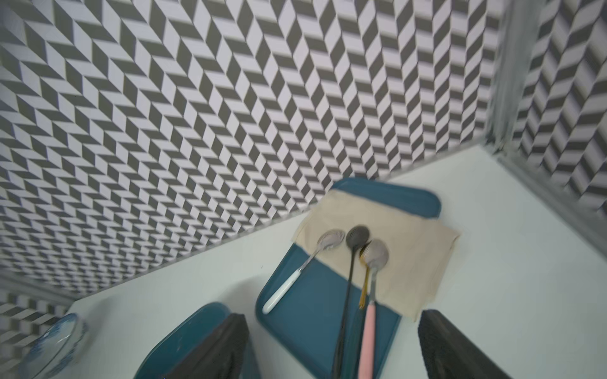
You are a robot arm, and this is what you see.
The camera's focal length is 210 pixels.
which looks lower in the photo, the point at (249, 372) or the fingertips the point at (249, 372)
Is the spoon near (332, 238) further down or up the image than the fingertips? up
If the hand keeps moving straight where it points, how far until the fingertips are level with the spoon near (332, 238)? ~24.8 cm
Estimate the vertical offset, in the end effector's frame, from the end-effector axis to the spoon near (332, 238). down: 15.3 cm
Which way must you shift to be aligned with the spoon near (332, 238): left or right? right
